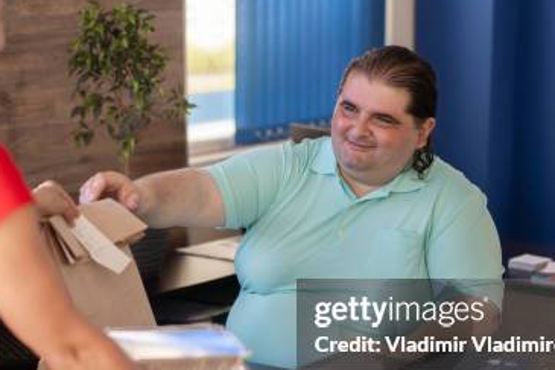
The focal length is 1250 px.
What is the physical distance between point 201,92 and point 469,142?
1.37 meters

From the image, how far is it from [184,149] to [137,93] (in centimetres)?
73

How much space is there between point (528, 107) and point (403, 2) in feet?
2.35

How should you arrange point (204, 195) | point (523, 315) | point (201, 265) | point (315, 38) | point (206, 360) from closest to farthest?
point (206, 360) → point (204, 195) → point (523, 315) → point (201, 265) → point (315, 38)

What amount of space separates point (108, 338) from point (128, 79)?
2.35 metres

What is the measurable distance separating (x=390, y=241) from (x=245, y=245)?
1.03ft

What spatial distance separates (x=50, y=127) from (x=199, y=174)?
1298mm

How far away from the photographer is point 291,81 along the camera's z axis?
5082 mm

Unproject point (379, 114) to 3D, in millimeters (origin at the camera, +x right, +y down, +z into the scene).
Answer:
(209, -143, 2576)

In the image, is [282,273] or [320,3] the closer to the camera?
[282,273]

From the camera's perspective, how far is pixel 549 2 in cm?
542

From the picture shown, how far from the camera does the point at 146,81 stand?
373 cm

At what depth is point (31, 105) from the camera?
3.73m

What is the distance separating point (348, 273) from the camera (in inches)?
103

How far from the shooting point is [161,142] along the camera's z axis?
4.30m

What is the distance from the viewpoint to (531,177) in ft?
18.3

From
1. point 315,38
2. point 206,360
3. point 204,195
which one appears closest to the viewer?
point 206,360

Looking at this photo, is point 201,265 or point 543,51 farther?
point 543,51

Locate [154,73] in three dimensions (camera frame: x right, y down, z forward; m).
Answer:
(-0.37, -0.34, 3.75)

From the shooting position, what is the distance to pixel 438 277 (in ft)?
8.54

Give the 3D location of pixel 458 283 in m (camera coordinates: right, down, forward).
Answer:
(0.37, 0.20, 2.57)

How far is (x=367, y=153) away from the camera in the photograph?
258cm

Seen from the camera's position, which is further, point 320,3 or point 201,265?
point 320,3
